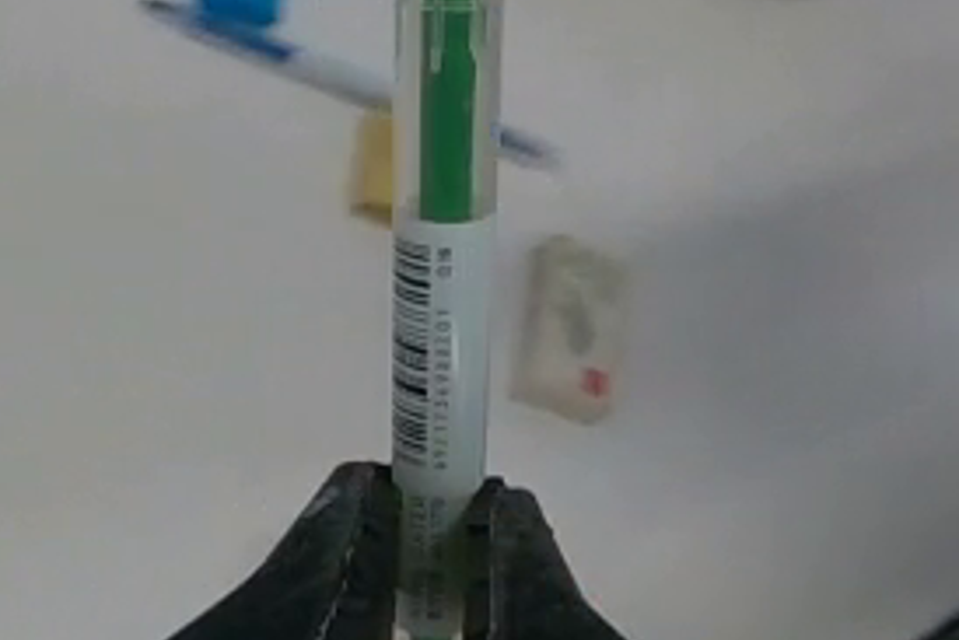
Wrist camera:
(1) From the image, estimate how long the whitish eraser at (579, 288) really is. Tell me briefly.
Solution: It measures roughly 58 millimeters.
